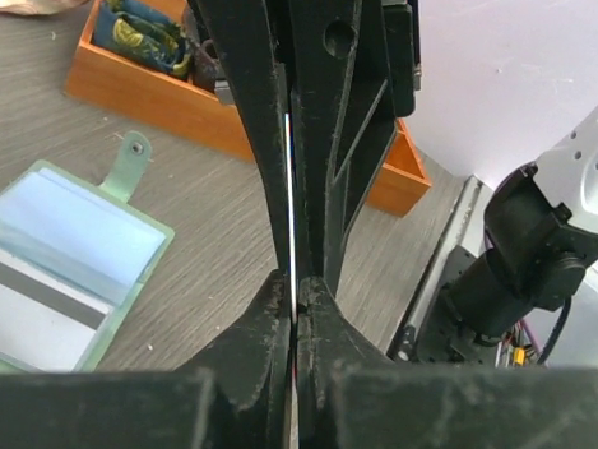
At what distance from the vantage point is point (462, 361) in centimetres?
44.9

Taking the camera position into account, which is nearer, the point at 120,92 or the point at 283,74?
the point at 283,74

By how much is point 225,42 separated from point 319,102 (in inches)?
1.17

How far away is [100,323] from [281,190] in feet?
0.625

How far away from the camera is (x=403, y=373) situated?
0.034 meters

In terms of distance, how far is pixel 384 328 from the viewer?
17.36 inches

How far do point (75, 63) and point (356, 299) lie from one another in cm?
28.7

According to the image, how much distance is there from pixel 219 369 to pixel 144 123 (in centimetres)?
41.4

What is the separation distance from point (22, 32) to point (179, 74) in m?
0.142

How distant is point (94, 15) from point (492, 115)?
50.1 cm

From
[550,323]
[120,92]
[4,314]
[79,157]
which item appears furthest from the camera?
[550,323]

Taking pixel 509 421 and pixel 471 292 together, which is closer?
pixel 509 421

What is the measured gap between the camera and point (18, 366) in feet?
0.880

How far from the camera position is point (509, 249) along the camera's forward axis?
16.84 inches

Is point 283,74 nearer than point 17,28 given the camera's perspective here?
Yes

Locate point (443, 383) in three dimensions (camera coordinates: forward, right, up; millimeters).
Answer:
(34, 9, -10)

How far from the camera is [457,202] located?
2.242 feet

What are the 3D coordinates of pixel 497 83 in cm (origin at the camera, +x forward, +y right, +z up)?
(69.7, 25.3, 18.0)

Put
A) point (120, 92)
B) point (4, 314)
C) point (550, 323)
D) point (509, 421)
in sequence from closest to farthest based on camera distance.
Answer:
point (509, 421), point (4, 314), point (120, 92), point (550, 323)

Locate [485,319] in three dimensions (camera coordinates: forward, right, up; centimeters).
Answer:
(46.5, 15.8, -8.0)

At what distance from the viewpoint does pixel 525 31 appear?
66.0 centimetres

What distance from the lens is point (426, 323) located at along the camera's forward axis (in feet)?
1.505

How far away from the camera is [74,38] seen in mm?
499
